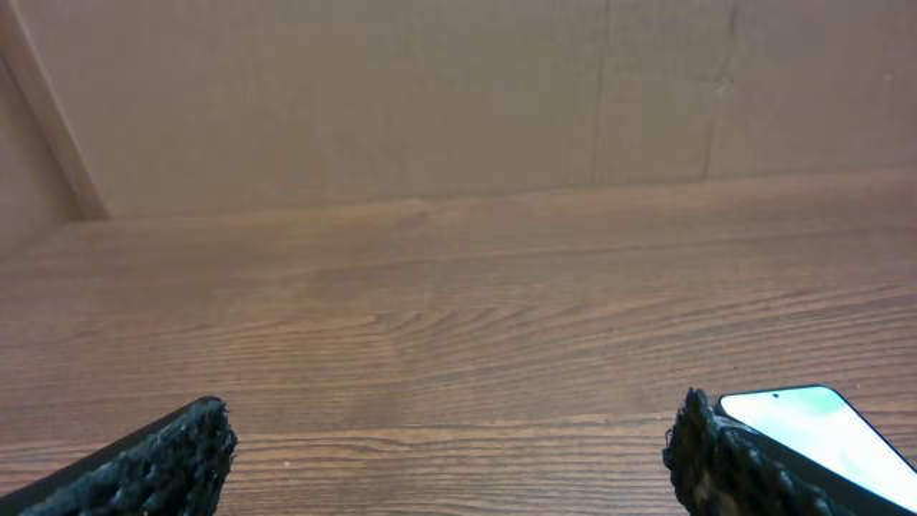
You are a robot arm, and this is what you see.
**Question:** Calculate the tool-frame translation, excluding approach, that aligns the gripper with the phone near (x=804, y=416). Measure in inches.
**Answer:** right by 8.0 in / down by 5.1 in

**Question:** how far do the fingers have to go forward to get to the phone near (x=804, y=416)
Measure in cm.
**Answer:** 13.3 cm

